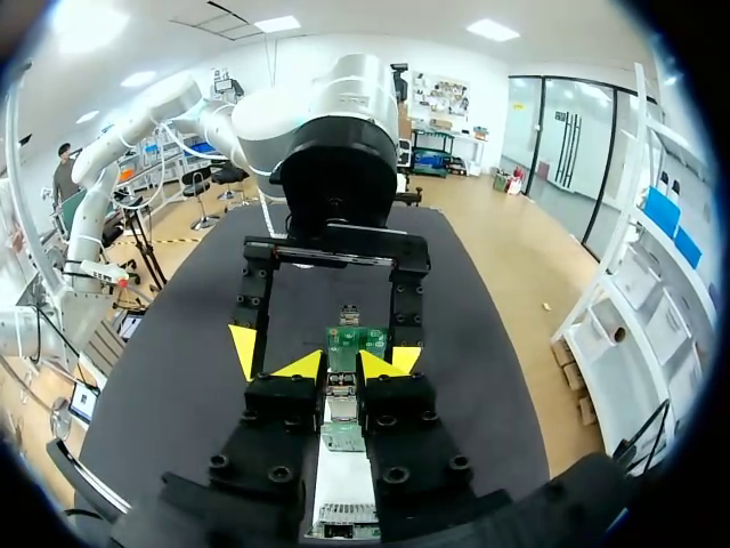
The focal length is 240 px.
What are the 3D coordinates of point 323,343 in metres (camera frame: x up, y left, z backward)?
(-0.111, 0.039, -0.337)

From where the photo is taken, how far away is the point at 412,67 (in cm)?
260.4

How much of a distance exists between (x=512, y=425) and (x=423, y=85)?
158.38 inches

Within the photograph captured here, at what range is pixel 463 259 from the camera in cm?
49.9

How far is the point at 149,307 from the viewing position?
14.39 inches

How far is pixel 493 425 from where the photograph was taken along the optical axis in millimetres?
216

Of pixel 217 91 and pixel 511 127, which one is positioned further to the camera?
pixel 511 127

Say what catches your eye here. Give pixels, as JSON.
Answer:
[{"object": "rack", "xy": [343, 497]}]

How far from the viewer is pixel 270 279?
168 mm

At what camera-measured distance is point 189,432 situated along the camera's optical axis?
0.201 m

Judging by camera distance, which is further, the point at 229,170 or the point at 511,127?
the point at 511,127

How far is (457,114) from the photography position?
3059 mm

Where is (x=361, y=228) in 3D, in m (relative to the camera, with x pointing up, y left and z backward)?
(0.026, -0.008, -0.167)

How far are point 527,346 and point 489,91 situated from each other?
4.027 meters

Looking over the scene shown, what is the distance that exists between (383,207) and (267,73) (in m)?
4.026

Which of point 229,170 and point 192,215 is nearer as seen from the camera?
point 229,170

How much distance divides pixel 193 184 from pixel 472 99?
4.158m

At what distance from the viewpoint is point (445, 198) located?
2.696 m
